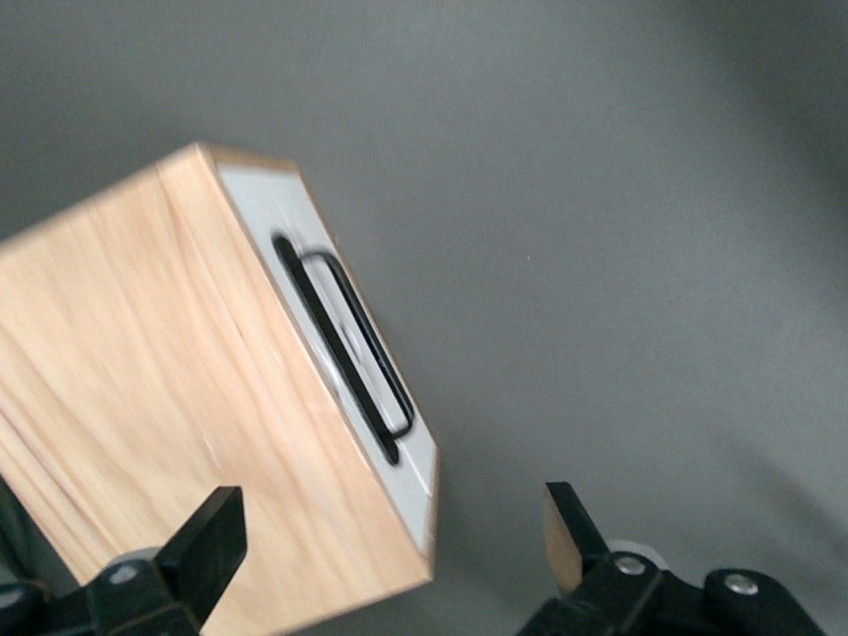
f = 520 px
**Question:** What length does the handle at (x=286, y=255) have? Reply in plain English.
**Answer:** Looks like 16.8 centimetres.

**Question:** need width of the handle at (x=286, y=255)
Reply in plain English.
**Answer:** About 3.7 centimetres across.

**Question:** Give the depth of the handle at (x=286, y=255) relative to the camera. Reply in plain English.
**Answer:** Around 38.2 centimetres.

